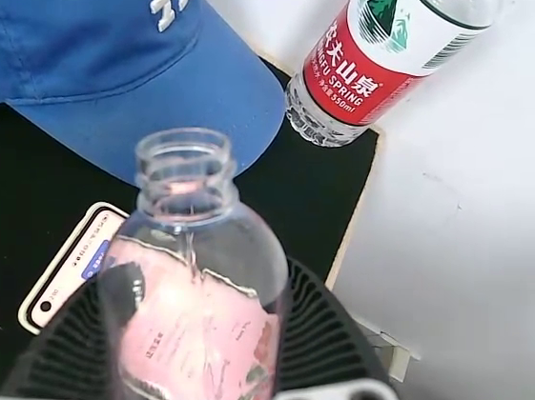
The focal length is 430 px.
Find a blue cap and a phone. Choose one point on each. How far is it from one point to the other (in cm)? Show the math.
Blue cap: at (88, 52), depth ≈ 20.1 cm
Phone: at (72, 271), depth ≈ 22.0 cm
Offset across the image ≈ 10.5 cm
Depth offset = 22.0 - 20.1 = 1.9 cm
Straight-line distance = √(offset across the image² + depth offset²) = √(10.5² + 1.9²) = 10.7 cm
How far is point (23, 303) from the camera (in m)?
0.211
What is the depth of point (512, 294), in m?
0.447
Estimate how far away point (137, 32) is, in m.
0.205
